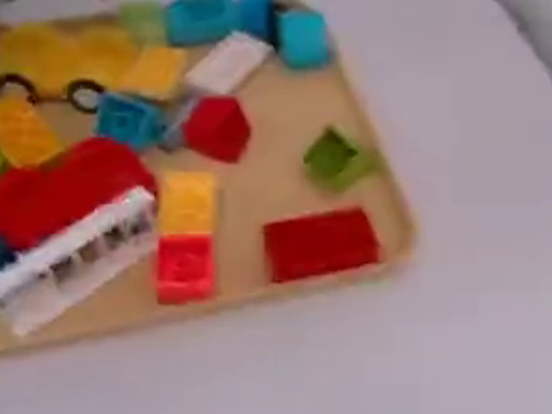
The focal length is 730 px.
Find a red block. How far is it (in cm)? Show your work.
Position in the image: (335, 240)
Edges: (268, 254), (374, 233)
Apparent size = √((374 - 268)² + (254 - 233)²) = 108 px
Real size ≈ 6.3 cm
Distance from the camera = focal length · real size / apparent size = 730 · 6.3 / 108 = 42.6 cm
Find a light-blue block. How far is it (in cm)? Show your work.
Position in the image: (305, 49)
Edges: (305, 12), (305, 69)
Apparent size = 69 - 12 = 57 px
Real size ≈ 4.3 cm
Distance from the camera = focal length · real size / apparent size = 730 · 4.3 / 57 = 55.1 cm
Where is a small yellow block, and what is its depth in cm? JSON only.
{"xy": [8, 119], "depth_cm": 45.7}
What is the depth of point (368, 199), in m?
0.47
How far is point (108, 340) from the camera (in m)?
0.40
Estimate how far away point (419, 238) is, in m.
0.46
